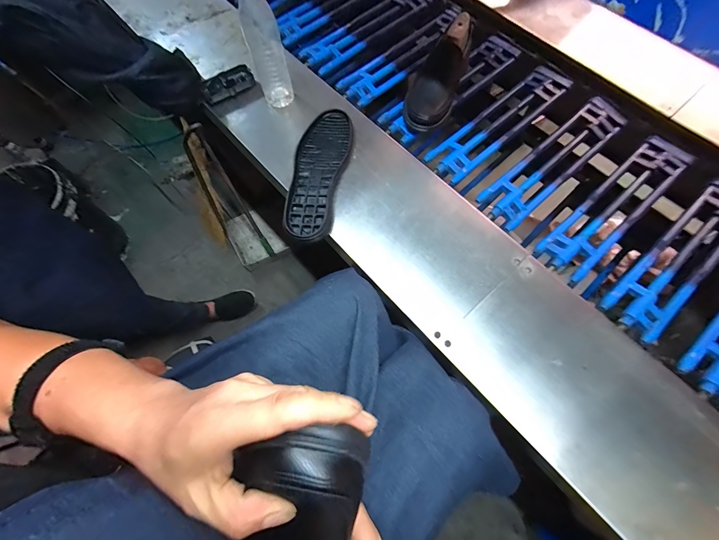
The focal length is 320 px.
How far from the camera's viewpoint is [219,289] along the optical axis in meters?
1.354

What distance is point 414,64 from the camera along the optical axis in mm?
761

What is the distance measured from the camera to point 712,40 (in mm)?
221

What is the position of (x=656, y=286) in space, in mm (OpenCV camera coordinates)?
(527, 29, 566)

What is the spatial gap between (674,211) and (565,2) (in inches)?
22.87

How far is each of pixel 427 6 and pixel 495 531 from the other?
61.80 inches

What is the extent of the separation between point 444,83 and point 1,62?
1352 millimetres

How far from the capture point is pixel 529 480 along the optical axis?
3.360ft

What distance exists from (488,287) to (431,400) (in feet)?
0.686

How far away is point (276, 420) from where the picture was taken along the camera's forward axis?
0.177 metres

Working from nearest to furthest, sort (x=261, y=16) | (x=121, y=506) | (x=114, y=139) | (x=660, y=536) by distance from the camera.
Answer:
(x=121, y=506)
(x=660, y=536)
(x=261, y=16)
(x=114, y=139)

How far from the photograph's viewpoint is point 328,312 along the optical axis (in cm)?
45.9

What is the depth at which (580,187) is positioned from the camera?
86.0 centimetres

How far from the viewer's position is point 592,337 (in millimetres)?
488

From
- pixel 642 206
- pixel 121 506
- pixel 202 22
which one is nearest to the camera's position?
pixel 121 506

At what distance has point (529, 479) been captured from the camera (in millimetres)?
1023

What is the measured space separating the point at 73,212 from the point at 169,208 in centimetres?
41.9

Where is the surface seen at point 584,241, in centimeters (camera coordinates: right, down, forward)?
(41.7, -5.3, 59.0)

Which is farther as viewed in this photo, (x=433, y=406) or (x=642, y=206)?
(x=642, y=206)

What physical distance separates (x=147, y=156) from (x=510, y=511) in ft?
6.943

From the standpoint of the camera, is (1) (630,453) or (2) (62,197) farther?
(2) (62,197)

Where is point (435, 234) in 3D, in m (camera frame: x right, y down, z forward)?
(0.134, -0.063, 0.563)

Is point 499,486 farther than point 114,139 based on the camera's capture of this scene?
No
